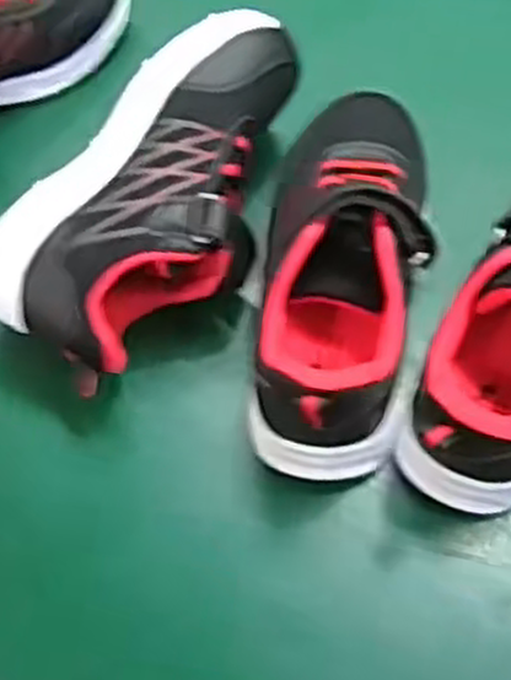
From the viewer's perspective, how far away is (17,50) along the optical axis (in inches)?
18.95

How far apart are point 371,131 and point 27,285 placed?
177 mm

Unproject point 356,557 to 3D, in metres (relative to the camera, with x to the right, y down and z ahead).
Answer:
(0.045, 0.098, 0.407)

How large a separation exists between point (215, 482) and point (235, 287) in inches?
3.63

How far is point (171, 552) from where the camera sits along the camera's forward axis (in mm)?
405

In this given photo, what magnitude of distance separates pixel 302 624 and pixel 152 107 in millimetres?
236

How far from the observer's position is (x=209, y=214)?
1.325ft

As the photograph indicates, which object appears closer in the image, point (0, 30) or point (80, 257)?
point (80, 257)

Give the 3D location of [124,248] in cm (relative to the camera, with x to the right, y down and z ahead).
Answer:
(-5.6, -3.8, 40.2)

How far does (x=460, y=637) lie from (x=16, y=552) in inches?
7.70

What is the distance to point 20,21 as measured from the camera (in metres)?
0.475

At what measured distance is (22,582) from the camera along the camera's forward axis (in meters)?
0.390

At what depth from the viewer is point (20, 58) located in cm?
48.4

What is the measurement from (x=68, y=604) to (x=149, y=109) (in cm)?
21.9

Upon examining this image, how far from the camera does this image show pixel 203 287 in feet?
1.435

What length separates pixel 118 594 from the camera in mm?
394

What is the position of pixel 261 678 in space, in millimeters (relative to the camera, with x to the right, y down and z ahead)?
(2, 144, 382)

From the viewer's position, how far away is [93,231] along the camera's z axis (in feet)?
1.309

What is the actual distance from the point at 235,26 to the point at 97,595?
0.261 metres
